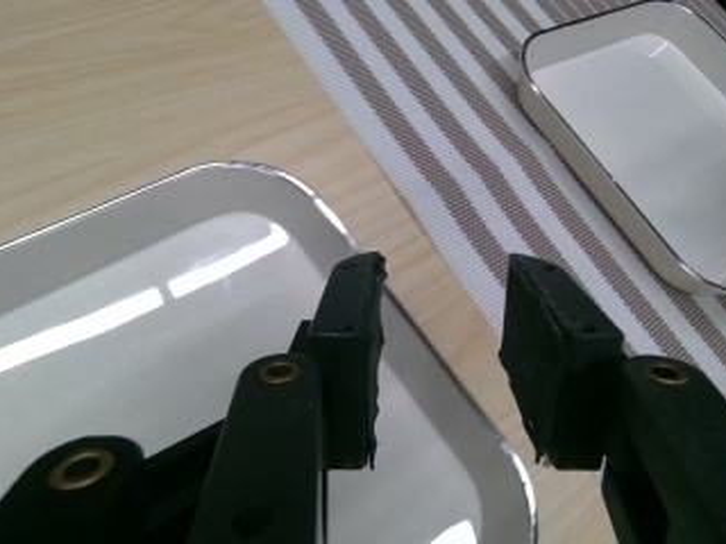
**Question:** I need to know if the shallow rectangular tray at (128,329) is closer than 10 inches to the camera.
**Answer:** yes

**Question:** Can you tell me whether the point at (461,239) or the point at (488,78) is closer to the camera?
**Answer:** the point at (461,239)

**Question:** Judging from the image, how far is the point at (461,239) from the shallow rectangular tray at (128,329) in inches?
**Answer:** roughly 4.8 inches

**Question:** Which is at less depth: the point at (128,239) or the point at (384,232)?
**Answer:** the point at (128,239)

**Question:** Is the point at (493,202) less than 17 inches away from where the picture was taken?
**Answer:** yes

